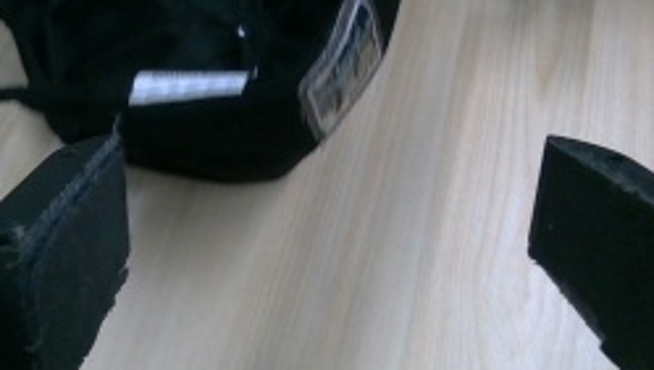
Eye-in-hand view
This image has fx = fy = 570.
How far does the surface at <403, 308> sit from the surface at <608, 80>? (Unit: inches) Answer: I'd say 5.7in.
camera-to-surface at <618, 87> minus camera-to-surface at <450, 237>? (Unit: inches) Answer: by 1.6in
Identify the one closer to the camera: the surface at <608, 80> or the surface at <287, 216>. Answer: It's the surface at <287, 216>.
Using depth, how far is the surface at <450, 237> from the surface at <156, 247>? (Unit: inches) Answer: Roughly 4.4in.
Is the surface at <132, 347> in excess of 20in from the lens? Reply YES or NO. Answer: NO
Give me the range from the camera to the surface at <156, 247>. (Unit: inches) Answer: Approximately 8.3in.
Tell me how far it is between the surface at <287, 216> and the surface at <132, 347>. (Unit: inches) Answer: Approximately 2.8in.
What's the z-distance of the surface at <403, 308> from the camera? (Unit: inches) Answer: Its depth is about 8.2in.
